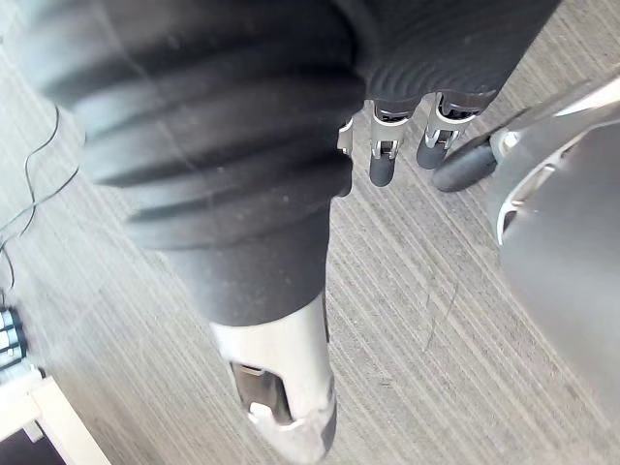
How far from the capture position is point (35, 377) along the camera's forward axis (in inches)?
47.00

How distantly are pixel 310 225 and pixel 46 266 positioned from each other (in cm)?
130.8

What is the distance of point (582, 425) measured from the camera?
22.80 inches

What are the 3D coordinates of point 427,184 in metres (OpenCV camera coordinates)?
(0.244, -0.117, 0.570)

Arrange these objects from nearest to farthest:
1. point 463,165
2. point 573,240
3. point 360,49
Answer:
point 360,49, point 573,240, point 463,165

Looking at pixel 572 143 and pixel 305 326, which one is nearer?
pixel 305 326

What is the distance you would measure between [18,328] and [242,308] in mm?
1606

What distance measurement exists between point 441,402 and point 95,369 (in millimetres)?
1129

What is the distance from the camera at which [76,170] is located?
86.1 centimetres

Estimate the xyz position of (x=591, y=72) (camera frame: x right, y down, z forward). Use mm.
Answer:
(474, -283, 465)

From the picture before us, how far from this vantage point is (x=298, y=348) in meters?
0.068

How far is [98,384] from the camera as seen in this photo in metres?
1.062

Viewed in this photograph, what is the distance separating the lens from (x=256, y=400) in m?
0.069

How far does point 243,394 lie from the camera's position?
70mm

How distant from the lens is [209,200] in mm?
49

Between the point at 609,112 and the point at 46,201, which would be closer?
the point at 609,112

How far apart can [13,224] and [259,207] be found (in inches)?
55.44

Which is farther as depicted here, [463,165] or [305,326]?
[463,165]

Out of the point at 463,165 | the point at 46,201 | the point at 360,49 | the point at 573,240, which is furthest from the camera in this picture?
the point at 46,201

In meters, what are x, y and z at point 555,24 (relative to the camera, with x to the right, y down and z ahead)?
(0.416, -0.361, 0.466)

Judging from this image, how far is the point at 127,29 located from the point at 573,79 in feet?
2.255

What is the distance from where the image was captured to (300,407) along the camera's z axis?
75 millimetres

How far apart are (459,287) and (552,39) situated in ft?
1.486
